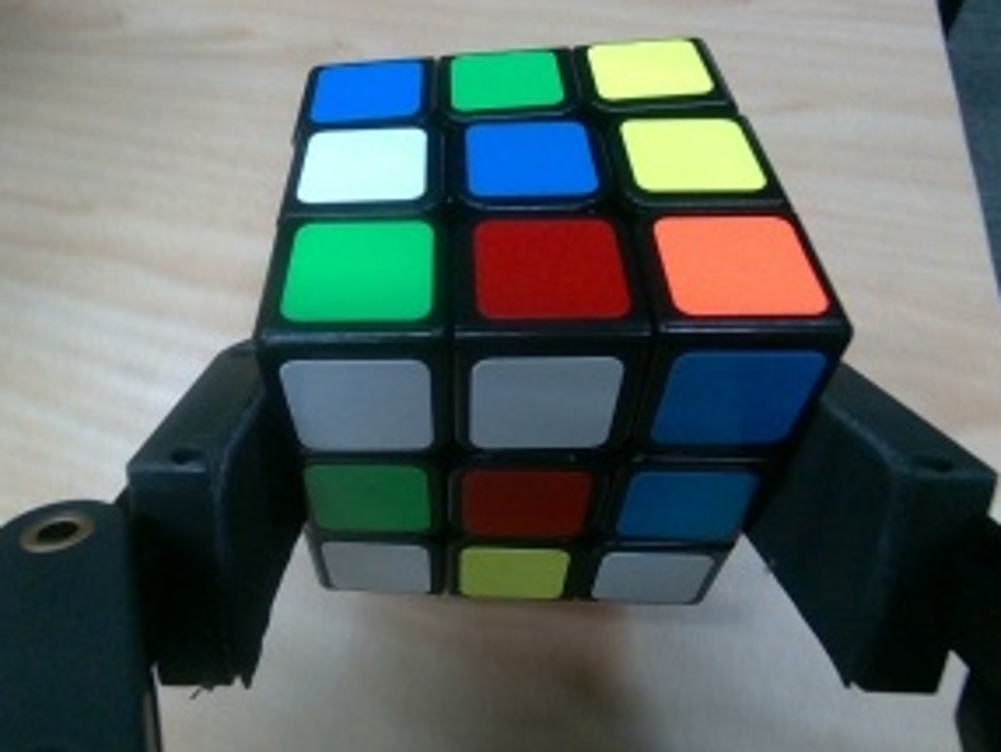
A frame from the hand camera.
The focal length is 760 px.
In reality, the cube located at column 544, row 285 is 53 mm wide.
